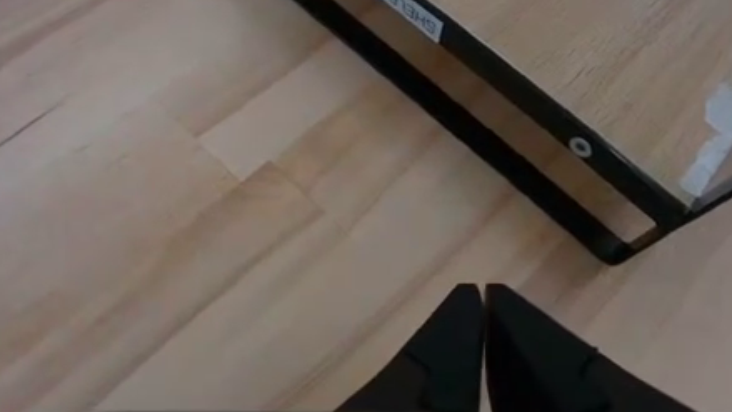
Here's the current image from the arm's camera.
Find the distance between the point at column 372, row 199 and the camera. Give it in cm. The camera is 18.9 centimeters from the point at column 372, row 199.
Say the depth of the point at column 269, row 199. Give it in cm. I'd estimate 18.7 centimeters.
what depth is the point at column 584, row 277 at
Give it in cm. Around 18.0 centimeters.
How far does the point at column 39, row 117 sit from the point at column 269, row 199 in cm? That's roughly 8.1 centimeters.
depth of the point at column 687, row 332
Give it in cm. 17.4 centimeters.
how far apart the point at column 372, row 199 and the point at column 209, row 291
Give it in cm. About 6.0 centimeters apart.
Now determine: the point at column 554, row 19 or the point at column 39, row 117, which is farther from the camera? Looks like the point at column 39, row 117.
